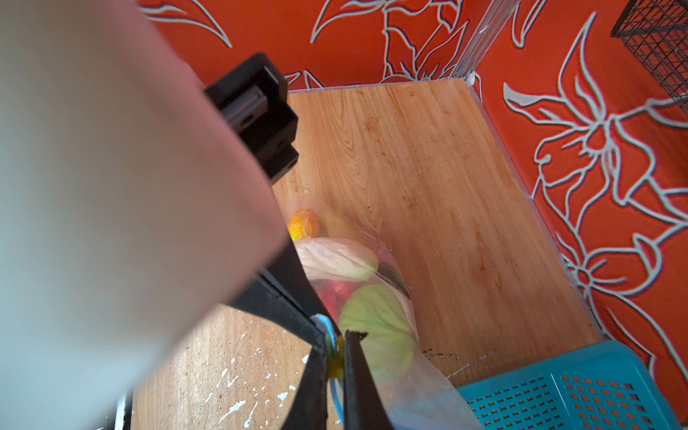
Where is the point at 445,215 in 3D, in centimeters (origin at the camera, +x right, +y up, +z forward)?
(21.1, -1.4, 46.2)

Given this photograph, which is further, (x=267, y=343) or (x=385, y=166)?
(x=385, y=166)

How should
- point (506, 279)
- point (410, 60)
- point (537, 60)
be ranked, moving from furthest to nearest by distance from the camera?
1. point (410, 60)
2. point (537, 60)
3. point (506, 279)

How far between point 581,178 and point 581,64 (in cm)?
18.0

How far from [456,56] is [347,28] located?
30.9 cm

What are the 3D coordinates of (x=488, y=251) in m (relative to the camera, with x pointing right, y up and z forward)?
(0.281, -0.075, 0.443)

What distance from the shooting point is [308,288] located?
98 mm

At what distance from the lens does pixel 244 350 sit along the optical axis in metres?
0.35

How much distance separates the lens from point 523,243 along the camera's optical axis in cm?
45.5

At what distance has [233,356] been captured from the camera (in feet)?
1.12

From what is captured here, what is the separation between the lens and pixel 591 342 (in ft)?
1.30

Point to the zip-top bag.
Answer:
(416, 375)

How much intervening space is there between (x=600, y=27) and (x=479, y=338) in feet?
1.63

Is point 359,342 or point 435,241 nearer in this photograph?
point 359,342

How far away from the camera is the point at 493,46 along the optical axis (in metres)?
0.56

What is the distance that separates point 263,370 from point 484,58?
0.77 meters

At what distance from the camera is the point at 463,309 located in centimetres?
39.9

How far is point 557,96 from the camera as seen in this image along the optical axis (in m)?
0.45
